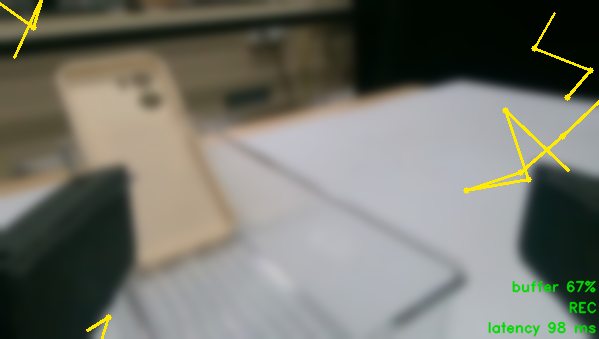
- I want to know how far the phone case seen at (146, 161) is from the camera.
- 0.293 metres.
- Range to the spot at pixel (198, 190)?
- 0.294 metres.
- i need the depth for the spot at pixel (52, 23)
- 1.185 metres.
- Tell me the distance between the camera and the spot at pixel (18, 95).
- 1.198 metres.
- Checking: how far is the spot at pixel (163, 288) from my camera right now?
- 0.244 metres.
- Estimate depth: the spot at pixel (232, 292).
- 0.241 metres.
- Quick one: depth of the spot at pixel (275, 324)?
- 0.217 metres.
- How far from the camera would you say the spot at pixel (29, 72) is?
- 1.193 metres.
